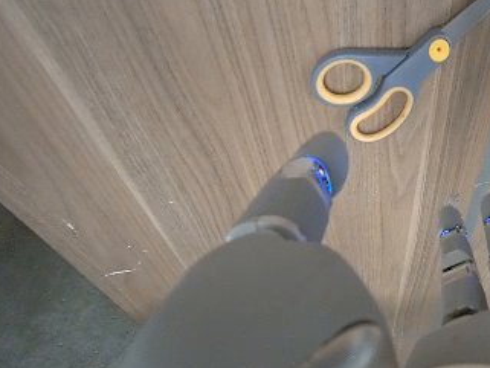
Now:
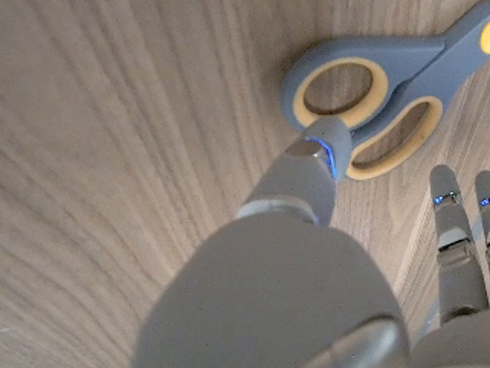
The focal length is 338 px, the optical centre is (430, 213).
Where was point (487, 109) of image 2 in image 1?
[457, 102]
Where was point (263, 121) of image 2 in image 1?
[303, 94]
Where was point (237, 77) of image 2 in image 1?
[289, 67]
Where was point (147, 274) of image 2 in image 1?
[239, 184]
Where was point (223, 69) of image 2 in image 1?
[282, 62]
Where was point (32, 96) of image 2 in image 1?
[200, 70]
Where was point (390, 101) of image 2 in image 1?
[377, 88]
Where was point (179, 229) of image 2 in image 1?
[257, 157]
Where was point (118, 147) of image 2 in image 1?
[232, 100]
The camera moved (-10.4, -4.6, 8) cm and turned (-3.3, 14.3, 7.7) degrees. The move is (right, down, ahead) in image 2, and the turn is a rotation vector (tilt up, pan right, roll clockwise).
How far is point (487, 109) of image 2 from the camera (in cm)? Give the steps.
Same point in image 1: (457, 102)
Lens distortion: small, but non-square pixels can throw off triangulation
Estimated depth ~ 22.4 cm
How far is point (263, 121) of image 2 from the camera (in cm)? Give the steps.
Same point in image 1: (303, 94)
Lens distortion: small, but non-square pixels can throw off triangulation
Estimated depth ~ 16.1 cm
